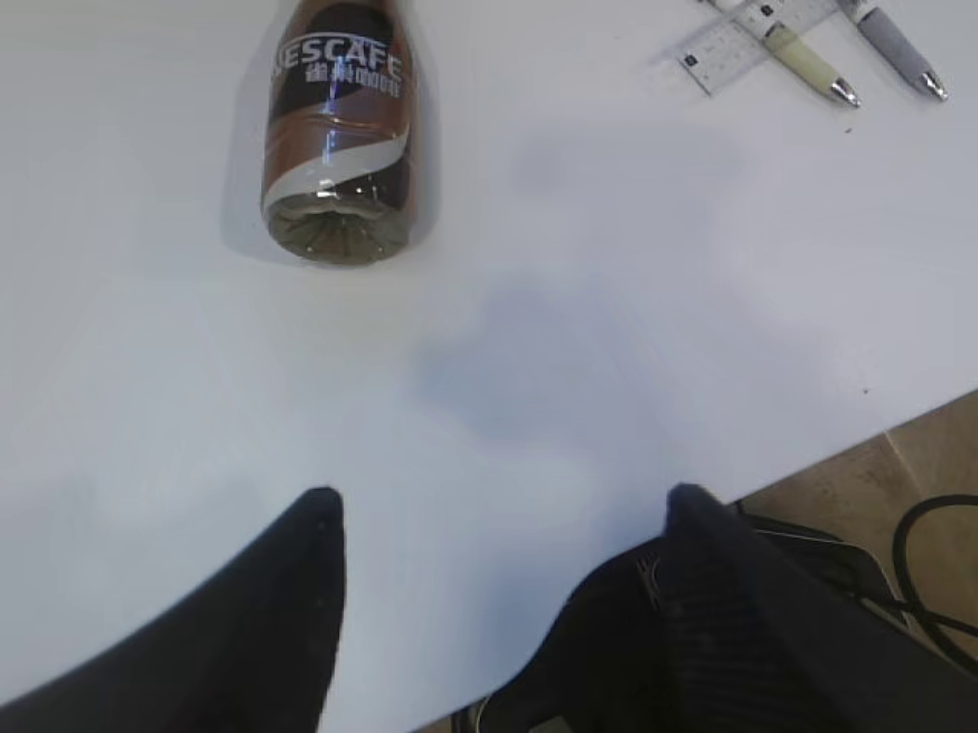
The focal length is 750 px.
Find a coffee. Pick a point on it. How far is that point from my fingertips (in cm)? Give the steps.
Where the fingertips would meet: at (503, 539), depth ≈ 12.0 cm
Coffee: at (338, 129), depth ≈ 26.8 cm
Forward = object depth - fingertip depth = 26.8 - 12.0 = 14.8 cm
Right of the fingertips ≈ -5.6 cm
Down from the fingertips ≈ -10.7 cm
Distance = √(forward² + right² + down²) = √(14.8² + (-5.6)² + (-10.7)²) = 19.1 cm
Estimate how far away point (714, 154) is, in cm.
34.9
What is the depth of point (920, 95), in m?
0.369
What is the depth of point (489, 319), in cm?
31.9
